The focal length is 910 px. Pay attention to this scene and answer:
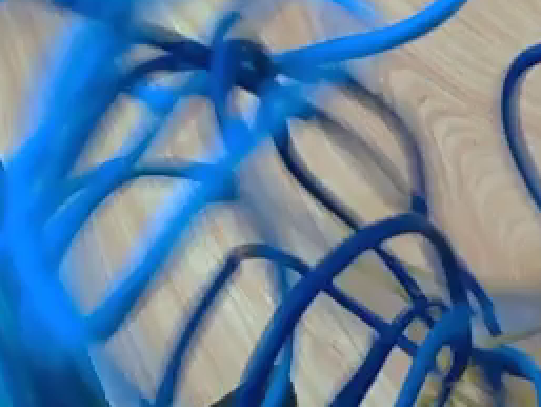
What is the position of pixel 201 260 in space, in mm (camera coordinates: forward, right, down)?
(378, -25, 23)

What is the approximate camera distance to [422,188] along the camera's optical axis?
0.329 metres

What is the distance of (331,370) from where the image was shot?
1.045 feet

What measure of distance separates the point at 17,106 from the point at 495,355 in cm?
30.2

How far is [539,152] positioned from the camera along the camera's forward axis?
30.6 centimetres

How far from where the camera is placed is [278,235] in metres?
0.360

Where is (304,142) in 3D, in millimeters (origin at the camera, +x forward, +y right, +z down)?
(373, 15, -24)

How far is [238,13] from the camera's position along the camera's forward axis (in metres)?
0.428

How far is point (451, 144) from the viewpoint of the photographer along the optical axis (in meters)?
0.330

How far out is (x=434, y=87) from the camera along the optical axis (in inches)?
13.61

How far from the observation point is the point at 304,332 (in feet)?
1.092

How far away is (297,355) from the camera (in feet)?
1.082

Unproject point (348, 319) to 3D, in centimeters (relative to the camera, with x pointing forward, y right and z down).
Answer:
(32.3, 2.8, 4.1)
